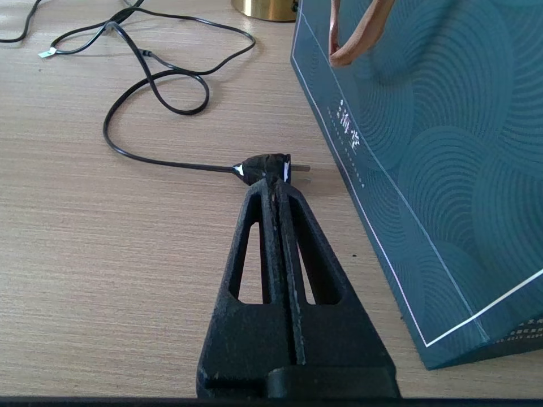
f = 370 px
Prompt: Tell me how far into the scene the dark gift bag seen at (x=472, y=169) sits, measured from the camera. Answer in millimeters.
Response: 163 mm

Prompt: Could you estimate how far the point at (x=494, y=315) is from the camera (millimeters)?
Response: 164 mm

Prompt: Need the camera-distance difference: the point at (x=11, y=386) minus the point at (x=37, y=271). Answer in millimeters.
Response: -40 mm

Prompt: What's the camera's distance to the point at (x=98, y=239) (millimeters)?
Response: 247 mm

